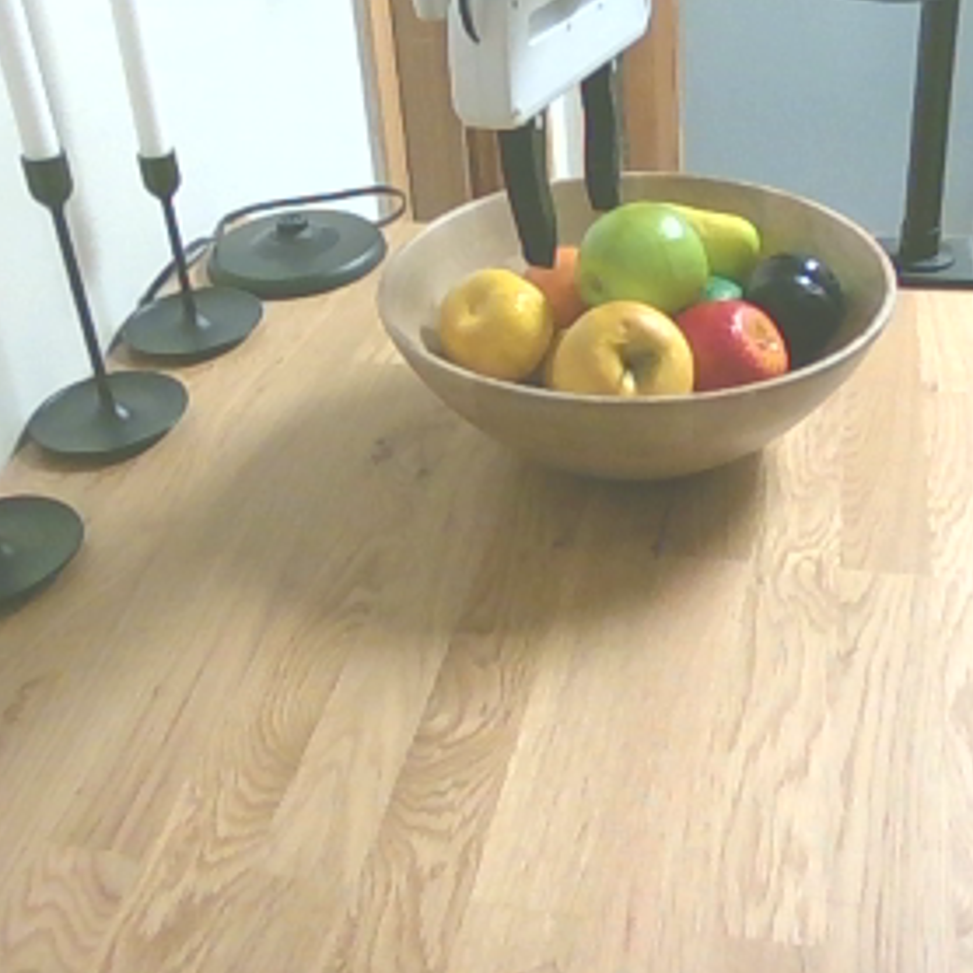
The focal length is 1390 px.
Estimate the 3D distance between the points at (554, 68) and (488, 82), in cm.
5.8
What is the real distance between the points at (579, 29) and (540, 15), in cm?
4.4
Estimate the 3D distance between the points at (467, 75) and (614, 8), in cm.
14.1
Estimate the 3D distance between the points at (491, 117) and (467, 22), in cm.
5.0
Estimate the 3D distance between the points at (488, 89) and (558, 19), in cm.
7.2
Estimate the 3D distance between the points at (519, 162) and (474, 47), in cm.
8.6
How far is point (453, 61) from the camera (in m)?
0.715
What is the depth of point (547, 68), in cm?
74.5
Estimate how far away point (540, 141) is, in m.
0.765
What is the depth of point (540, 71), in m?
0.738
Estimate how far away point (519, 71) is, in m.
0.717
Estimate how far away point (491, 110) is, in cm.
71.5
